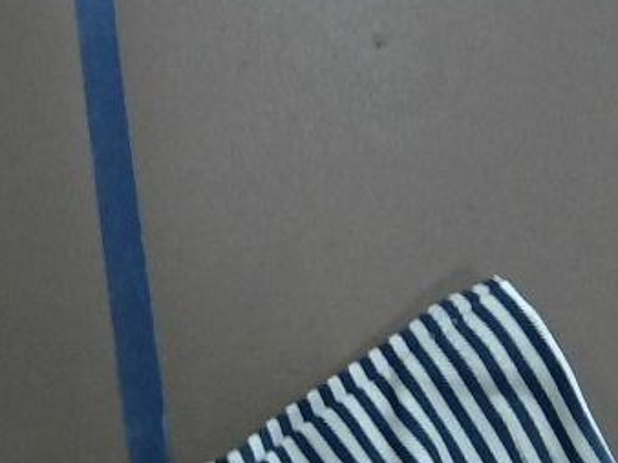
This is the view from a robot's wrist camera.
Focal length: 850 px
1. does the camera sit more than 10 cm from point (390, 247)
yes
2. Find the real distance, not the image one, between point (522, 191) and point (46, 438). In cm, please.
13.5 cm
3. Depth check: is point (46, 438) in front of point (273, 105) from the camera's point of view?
yes
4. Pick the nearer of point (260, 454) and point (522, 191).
point (260, 454)
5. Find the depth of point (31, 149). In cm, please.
20.5 cm
